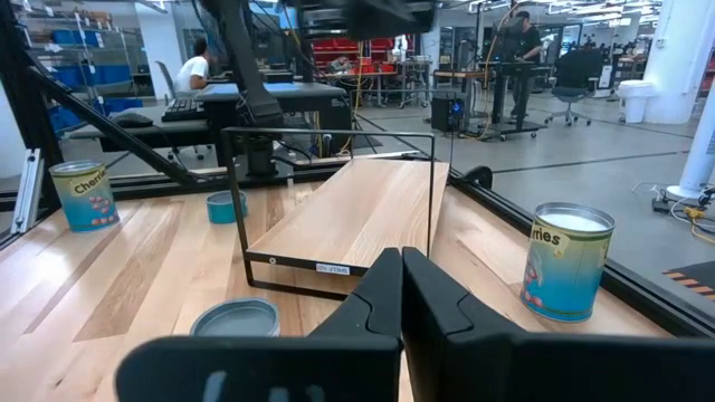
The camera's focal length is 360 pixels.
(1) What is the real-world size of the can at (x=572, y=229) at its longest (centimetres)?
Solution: 11.6 centimeters.
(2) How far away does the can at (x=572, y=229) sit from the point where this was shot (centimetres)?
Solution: 32.1 centimeters.
